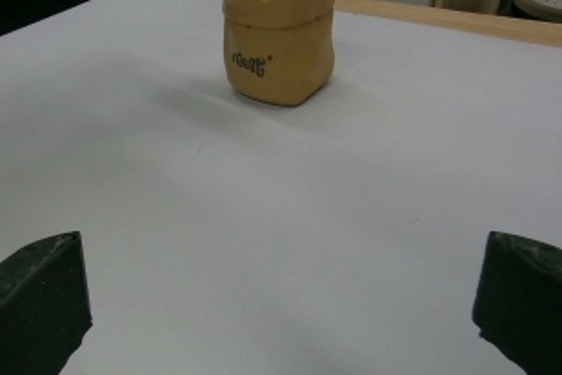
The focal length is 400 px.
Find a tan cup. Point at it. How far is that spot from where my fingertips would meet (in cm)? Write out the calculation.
Where the fingertips would meet: at (276, 241), depth ~ 11.2 cm
Tan cup: at (279, 50), depth ~ 26.5 cm
Ahead = object depth - fingertip depth = 26.5 - 11.2 = 15.3 cm
Right of the fingertips ~ 1.4 cm
Down from the fingertips ~ -12.0 cm
Straight-line distance = sqrt(ahead**2 + right**2 + down**2) = sqrt(15.3**2 + 1.4**2 + (-12.0)**2) = 19.5 cm
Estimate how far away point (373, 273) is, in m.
0.183
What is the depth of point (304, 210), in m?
0.218
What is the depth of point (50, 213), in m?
0.249
